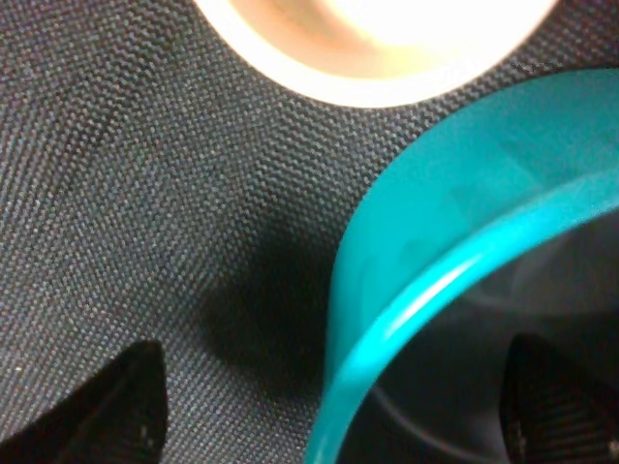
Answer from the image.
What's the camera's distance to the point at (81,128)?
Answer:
roughly 13 centimeters
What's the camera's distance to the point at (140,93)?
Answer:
roughly 12 centimeters
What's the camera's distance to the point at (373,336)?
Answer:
roughly 8 centimeters
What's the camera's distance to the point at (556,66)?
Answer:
roughly 12 centimeters
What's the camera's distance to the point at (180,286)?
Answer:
roughly 14 centimeters
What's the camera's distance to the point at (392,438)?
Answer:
roughly 15 centimeters
